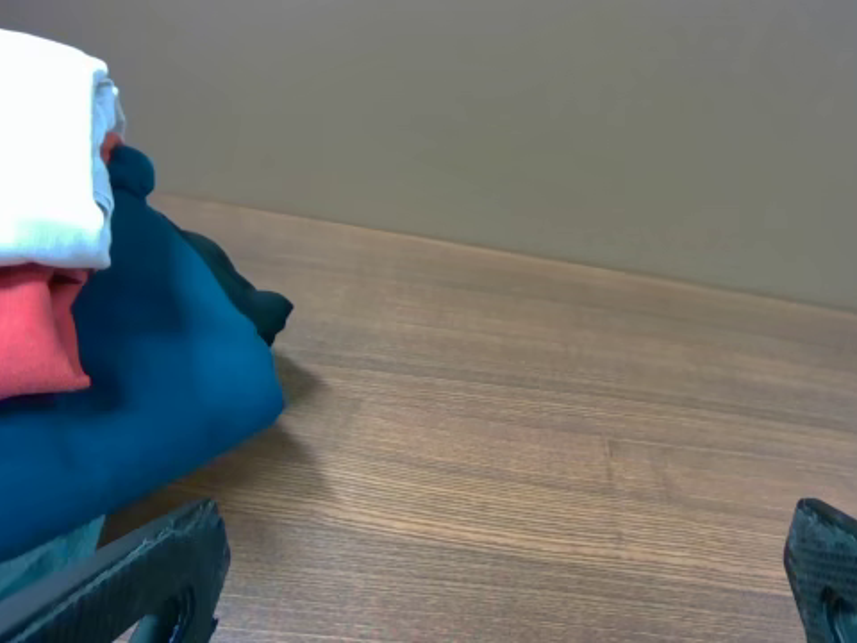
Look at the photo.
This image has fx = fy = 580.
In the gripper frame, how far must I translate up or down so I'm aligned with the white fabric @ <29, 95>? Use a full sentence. In the wrist view, the vertical jog that puts the tool tip in line with the white fabric is 0.053 metres up.
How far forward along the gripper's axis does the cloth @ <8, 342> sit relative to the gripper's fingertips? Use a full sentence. Looking down the gripper's axis, the fingertips are behind the cloth @ <8, 342> by 0.101 metres.
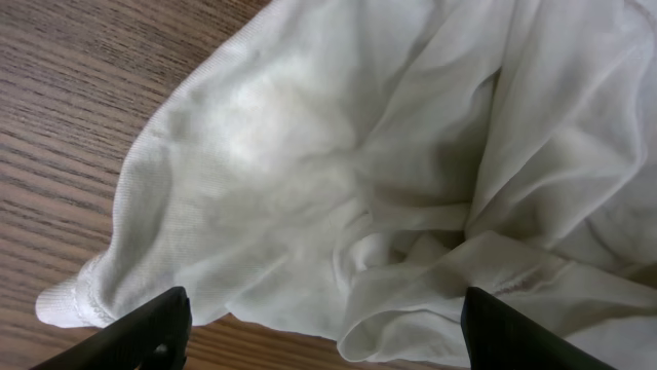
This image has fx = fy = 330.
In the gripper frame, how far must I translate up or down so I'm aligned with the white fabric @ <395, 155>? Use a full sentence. In the wrist view, the vertical jog that puts the tool tip in line with the white fabric is 0.034 metres up.
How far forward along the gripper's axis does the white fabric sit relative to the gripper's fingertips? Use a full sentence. Looking down the gripper's axis, the fingertips are behind the white fabric by 0.028 metres.
